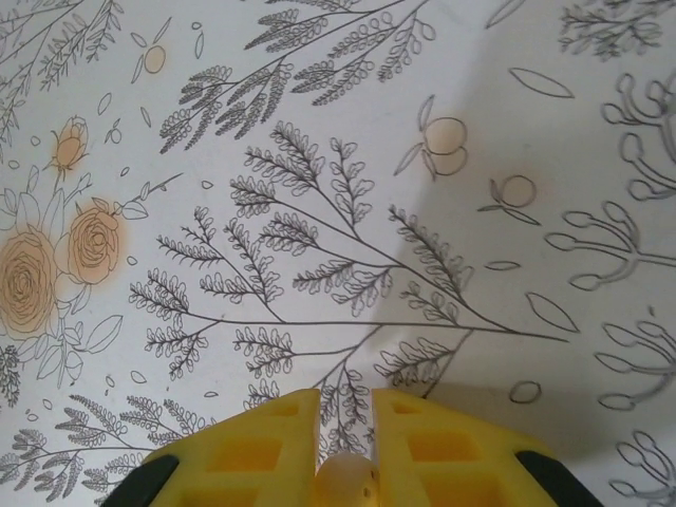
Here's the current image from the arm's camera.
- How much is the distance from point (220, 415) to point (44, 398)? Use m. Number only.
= 0.081
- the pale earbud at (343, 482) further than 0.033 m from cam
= yes
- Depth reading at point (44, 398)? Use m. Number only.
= 0.148
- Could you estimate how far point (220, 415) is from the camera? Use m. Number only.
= 0.115
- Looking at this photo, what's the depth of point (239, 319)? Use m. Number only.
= 0.114
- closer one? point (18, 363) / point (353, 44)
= point (353, 44)
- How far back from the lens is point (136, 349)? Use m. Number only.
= 0.130
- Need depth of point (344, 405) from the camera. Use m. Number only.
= 0.100
